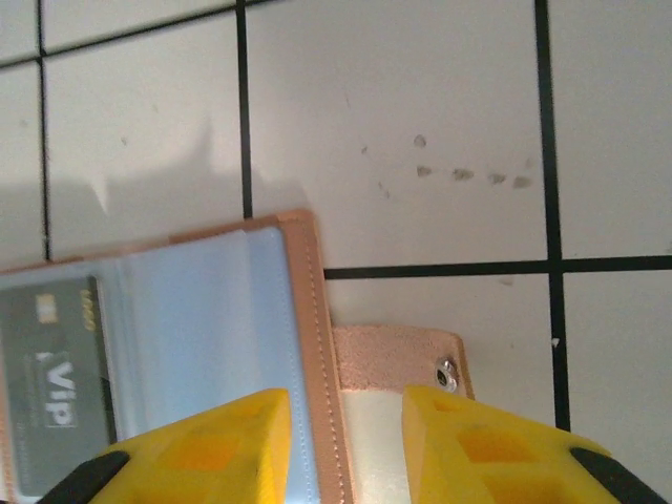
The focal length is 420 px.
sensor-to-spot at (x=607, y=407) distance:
11.6 cm.
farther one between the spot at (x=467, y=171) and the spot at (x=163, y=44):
The spot at (x=163, y=44).
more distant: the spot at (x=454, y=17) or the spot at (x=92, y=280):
The spot at (x=92, y=280).
